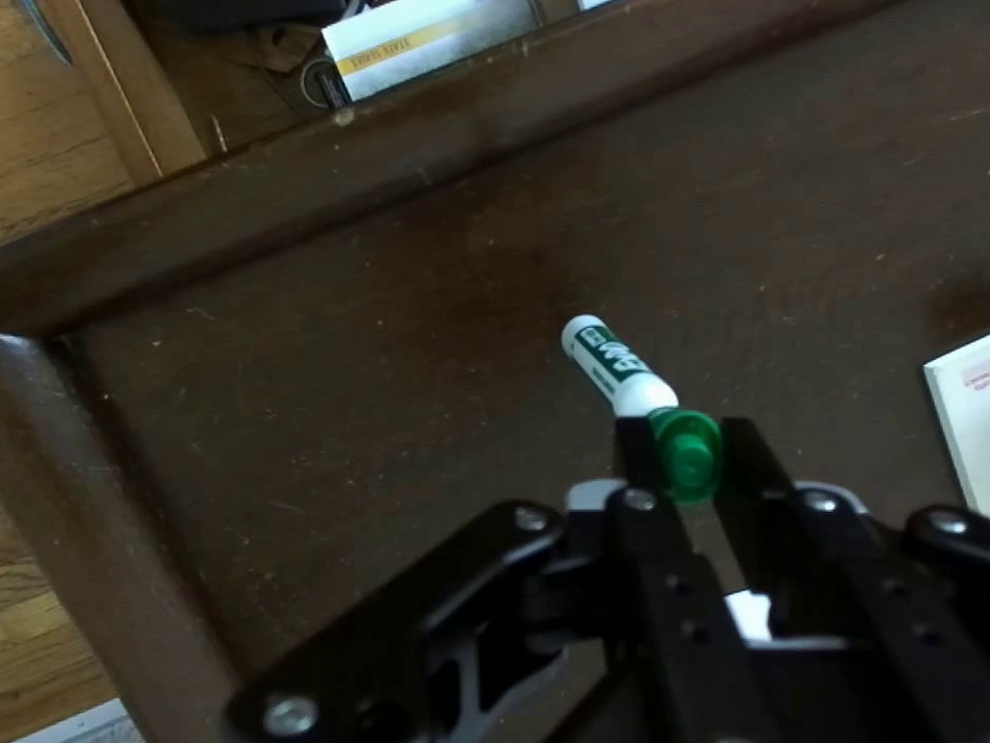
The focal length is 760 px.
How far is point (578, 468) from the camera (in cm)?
31.0
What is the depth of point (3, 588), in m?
0.983
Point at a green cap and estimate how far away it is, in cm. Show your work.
Position in the image: (691, 459)
Opposite edges: (680, 409), (703, 501)
Size in pixels = √((703 - 680)² + (501 - 409)²) = 95 px
True size ≈ 2.0 cm
Distance from the camera = focal length · true size / size in pixels = 760 · 2.0 / 95 = 16.0 cm
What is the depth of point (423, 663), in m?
0.091
